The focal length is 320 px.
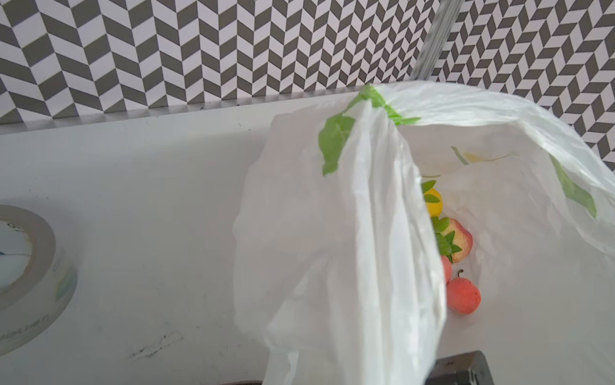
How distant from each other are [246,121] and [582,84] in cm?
54.4

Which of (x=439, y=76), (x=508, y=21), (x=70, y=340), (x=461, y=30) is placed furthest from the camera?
(x=439, y=76)

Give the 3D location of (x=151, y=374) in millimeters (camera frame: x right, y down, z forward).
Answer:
(-123, 139, 286)

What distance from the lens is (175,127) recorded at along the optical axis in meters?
0.468

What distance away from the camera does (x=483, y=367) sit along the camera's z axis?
115 mm

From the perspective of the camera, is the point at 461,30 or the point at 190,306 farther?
the point at 461,30

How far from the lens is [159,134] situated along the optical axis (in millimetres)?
456

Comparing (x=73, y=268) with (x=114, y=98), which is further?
(x=114, y=98)

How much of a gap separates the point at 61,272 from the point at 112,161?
0.500ft

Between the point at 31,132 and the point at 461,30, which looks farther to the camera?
the point at 461,30

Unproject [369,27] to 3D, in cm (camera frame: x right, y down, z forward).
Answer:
(11.9, -28.0, 56.1)

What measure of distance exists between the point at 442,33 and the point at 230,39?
43.4 cm

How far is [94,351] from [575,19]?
0.721 metres

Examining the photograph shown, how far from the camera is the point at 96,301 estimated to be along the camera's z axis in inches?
12.49

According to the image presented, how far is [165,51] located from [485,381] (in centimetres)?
48.3

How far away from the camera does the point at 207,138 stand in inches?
18.24

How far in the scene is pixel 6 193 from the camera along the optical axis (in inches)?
14.86

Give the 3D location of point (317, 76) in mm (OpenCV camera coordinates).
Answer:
(27, -198, 585)

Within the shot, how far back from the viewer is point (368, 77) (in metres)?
0.646

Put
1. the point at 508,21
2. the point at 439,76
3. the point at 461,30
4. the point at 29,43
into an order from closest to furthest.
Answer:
the point at 29,43
the point at 508,21
the point at 461,30
the point at 439,76

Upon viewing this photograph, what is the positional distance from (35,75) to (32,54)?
23 mm

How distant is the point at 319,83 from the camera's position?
59.7 centimetres

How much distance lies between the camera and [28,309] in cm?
27.9
